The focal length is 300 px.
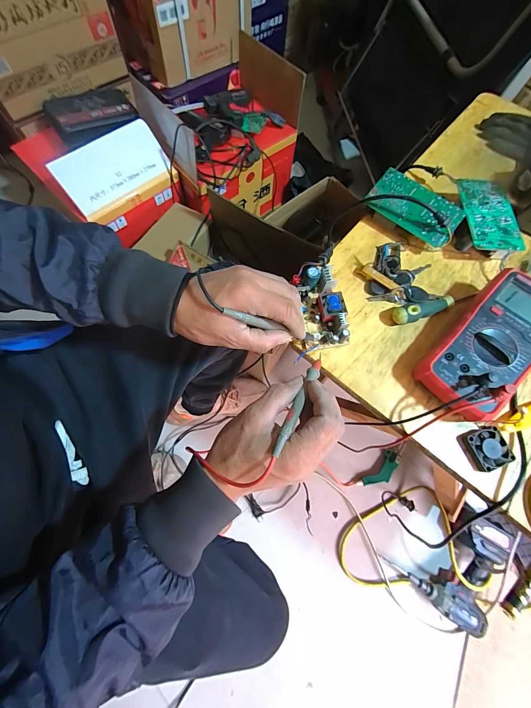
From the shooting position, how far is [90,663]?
218 mm

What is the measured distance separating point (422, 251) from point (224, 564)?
0.56 metres

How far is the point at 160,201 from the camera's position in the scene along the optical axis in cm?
83.5

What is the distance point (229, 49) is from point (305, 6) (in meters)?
0.60

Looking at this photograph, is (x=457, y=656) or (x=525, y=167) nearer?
(x=525, y=167)

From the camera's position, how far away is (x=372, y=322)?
0.39m

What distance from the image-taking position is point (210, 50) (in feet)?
2.72

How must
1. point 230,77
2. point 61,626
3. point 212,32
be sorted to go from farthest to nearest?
1. point 230,77
2. point 212,32
3. point 61,626

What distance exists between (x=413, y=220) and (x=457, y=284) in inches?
4.19

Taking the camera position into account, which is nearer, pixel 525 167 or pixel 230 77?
pixel 525 167

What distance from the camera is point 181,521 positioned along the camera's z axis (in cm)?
25.4

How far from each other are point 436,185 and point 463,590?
875mm

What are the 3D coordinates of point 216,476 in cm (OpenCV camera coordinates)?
(-4.4, 10.7, 26.7)

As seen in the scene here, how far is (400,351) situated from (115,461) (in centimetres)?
39.0

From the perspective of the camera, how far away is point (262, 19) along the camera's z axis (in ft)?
3.34

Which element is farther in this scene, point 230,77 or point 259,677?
point 230,77

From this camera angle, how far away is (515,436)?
0.34 metres

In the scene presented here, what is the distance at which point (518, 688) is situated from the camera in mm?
706

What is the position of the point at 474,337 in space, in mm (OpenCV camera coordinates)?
(233, -20, 338)

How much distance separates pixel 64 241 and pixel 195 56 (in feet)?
3.08

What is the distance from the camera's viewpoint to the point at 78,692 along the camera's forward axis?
0.690 feet

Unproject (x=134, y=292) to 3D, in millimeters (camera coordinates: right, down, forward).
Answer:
(-123, -58, 272)

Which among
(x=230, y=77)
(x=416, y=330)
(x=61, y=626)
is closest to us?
(x=61, y=626)
